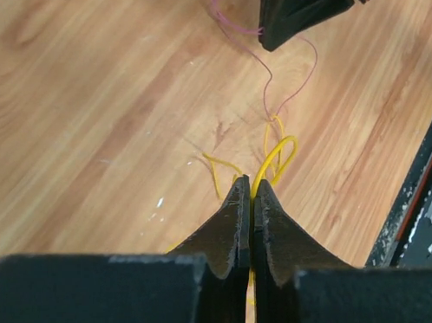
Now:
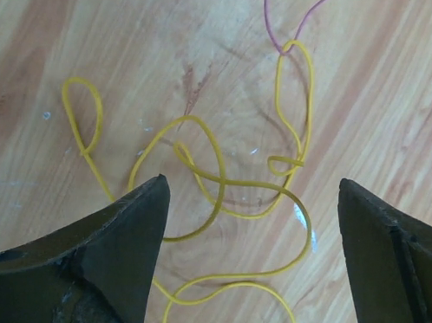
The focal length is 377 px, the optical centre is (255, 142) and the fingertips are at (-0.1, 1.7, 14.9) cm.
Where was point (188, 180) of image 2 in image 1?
[212, 183]
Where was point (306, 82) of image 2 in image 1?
[279, 142]
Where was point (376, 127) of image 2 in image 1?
[318, 176]
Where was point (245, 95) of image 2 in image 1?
[247, 143]
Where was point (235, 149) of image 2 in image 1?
[239, 171]
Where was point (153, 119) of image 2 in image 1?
[199, 145]
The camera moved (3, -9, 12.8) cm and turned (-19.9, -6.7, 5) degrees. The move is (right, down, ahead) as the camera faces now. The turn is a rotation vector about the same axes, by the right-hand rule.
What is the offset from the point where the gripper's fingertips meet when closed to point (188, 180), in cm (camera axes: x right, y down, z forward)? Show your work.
Match in image 1: (212, 183)
Lens distortion: small
Corrected for the turn = (212, 183) rotated by (19.9, 6.7, -5) degrees = (254, 52)
Disparity in y = 52 - 180 = -128 px
Pixels from centre = 52 - 142 = -90 px
Depth = (focal length * move down - pixels from centre * move ahead) / disparity = (377 * (-9) - (-90) * 12.8) / (-128) = (-3393 - (-1152)) / (-128) = -2241 / (-128) = 17.5 cm
Right of the camera = (x - centre x) * depth / focal length = (188 - 255) * 17.5 / 377 = -3.1 cm
Down from the camera = (y - centre y) * depth / focal length = (180 - 142) * 17.5 / 377 = 1.8 cm
From the fingertips = (right, down, depth) - fingertips = (-3.1, 1.8, 17.5) - (-0.1, 1.7, 14.9) = (-3.0, 0.1, 2.6) cm
Between the fingers? no
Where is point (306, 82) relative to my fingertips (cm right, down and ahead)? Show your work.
Match in image 1: (279, 142)
Lens distortion: small
Corrected for the turn = (279, 142) rotated by (19.9, 6.7, -5) degrees = (321, 0)
Disparity in y = 0 - 82 = -82 px
Pixels from centre = 0 - 142 = -142 px
Depth = (focal length * move down - pixels from centre * move ahead) / disparity = (377 * (-9) - (-142) * 12.8) / (-82) = (-3393 - (-1817.6)) / (-82) = -1575.4 / (-82) = 19.2 cm
Right of the camera = (x - centre x) * depth / focal length = (306 - 255) * 19.2 / 377 = 2.6 cm
Down from the camera = (y - centre y) * depth / focal length = (82 - 142) * 19.2 / 377 = -3.1 cm
From the fingertips = (right, down, depth) - fingertips = (2.6, -3.1, 19.2) - (-0.1, 1.7, 14.9) = (2.7, -4.8, 4.3) cm
Between the fingers? no
